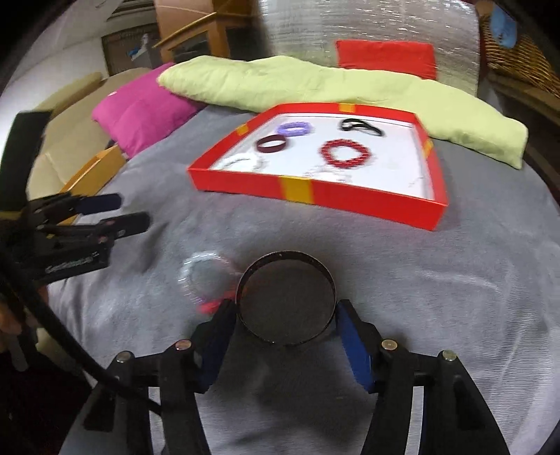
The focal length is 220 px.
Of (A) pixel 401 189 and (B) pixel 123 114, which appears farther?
(B) pixel 123 114

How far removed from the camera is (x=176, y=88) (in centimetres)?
39.0

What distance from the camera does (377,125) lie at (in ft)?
0.96

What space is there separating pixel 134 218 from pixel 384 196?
0.666 feet

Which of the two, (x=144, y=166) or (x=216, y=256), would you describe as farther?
(x=144, y=166)

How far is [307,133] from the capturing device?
0.952ft

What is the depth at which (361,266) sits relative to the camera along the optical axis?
142 millimetres

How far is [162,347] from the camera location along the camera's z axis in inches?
4.90

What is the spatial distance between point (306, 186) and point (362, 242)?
6.5cm

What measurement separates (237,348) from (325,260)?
0.274 feet

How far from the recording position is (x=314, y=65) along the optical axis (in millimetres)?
485

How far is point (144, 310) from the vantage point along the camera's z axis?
14.4cm

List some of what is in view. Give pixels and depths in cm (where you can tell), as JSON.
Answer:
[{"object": "red tray", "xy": [315, 191], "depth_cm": 17.5}, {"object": "grey blanket", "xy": [420, 280], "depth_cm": 12.6}, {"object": "dark bangle", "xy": [285, 298]}]

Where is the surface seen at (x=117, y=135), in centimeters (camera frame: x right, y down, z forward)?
(-46.0, -30.8, 39.9)

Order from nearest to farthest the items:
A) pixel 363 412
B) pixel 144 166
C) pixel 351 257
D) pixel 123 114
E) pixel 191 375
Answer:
pixel 191 375
pixel 363 412
pixel 351 257
pixel 144 166
pixel 123 114

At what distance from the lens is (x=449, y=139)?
0.27m

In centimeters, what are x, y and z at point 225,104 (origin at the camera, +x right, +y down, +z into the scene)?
(-13.4, -32.7, 40.5)

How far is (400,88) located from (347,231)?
389mm
